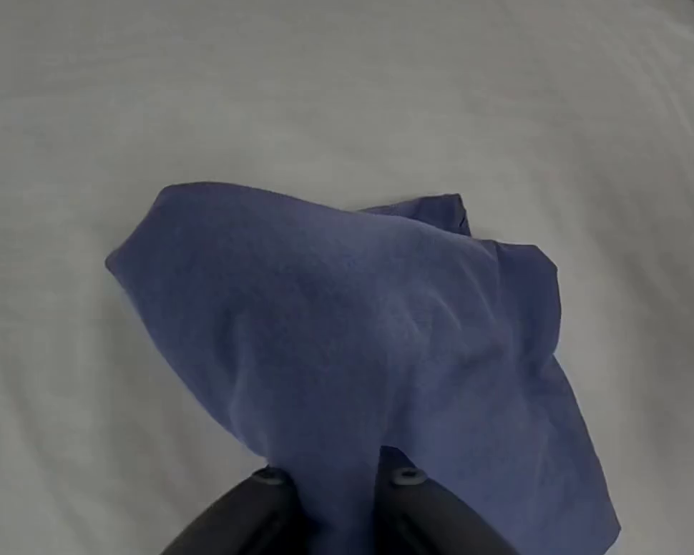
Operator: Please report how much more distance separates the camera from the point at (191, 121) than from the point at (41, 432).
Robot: About 9.2 cm.
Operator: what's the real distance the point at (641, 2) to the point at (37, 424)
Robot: About 109.8 cm.
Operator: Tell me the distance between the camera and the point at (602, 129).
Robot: About 34.3 cm.
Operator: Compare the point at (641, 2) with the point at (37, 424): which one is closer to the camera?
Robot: The point at (37, 424).
